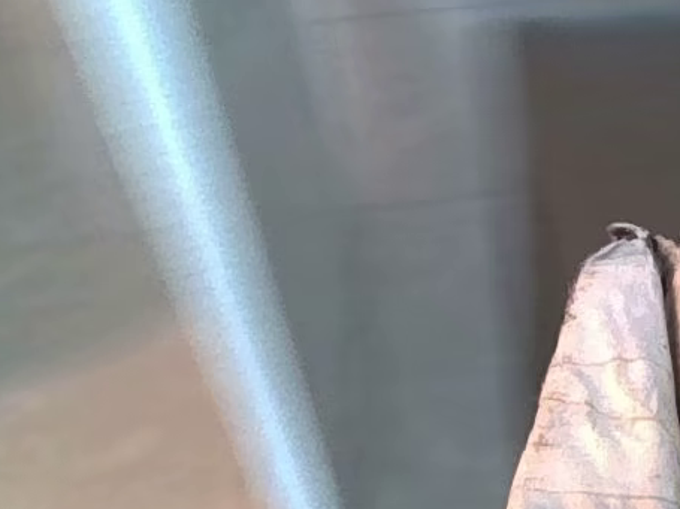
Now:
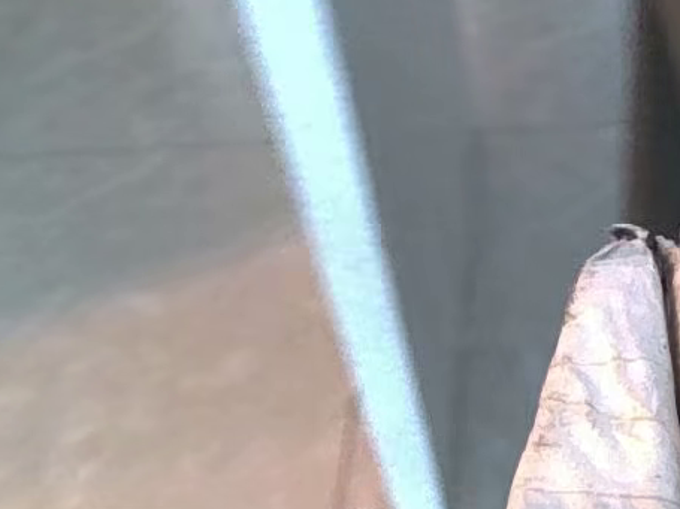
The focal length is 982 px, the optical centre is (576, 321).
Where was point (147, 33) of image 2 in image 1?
[22, 138]
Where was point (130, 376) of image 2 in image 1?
[25, 465]
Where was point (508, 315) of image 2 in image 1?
[393, 375]
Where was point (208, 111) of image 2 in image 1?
[89, 207]
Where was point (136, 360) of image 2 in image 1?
[30, 449]
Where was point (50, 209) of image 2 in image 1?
out of view
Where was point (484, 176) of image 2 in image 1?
[363, 250]
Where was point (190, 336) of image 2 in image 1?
[83, 421]
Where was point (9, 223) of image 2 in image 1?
out of view
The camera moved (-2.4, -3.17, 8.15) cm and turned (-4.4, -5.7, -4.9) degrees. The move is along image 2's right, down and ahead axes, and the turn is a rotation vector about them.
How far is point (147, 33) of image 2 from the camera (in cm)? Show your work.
Same point in image 1: (22, 138)
Lens distortion: small
Without the rotation = (22, 138) rotated by (4.4, 5.7, 4.9) degrees = (155, 28)
Parallax in x = 155 - 147 = 8 px, too small to triangulate
Depth by eye ≈ 149.9 cm
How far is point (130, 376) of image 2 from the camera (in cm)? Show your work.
Same point in image 1: (25, 465)
Lens distortion: small
Without the rotation = (25, 465) rotated by (4.4, 5.7, 4.9) degrees = (144, 343)
Parallax in y = 343 - 376 = -33 px
Pixels from centre = 343 - 321 = 22 px
Depth = (focal length × move down - pixels from centre × move ahead) / parallax = (982 × (-3.17) - 22 × 8.15) / (-33) = (-3112.94 - 179.3) / (-33) = -3292.24 / (-33) = 99.8 cm
